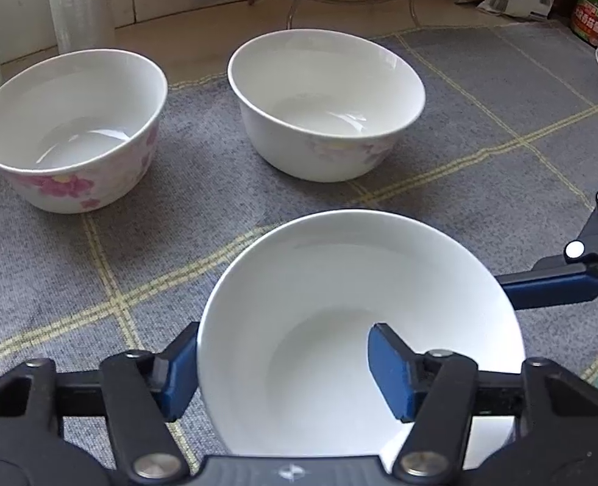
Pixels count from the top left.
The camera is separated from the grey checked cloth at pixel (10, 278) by 20.0 cm.
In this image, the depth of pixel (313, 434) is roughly 15.5 cm.
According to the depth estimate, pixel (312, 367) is 17.0 cm from the camera.
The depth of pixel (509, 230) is 25.9 cm.
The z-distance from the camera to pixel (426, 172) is 28.1 cm.
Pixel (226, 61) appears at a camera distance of 33.6 cm.
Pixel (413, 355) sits 11.9 cm from the camera.
